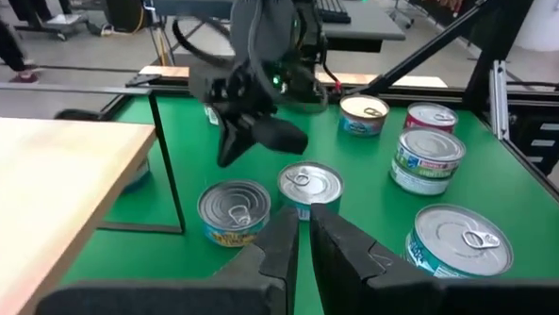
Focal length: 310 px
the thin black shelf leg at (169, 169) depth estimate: 0.308 m.
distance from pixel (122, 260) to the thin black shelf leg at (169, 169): 0.121 m.
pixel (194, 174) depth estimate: 0.453 m.
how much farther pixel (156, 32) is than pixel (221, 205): 0.687 m.
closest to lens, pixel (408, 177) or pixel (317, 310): Pixel (317, 310).
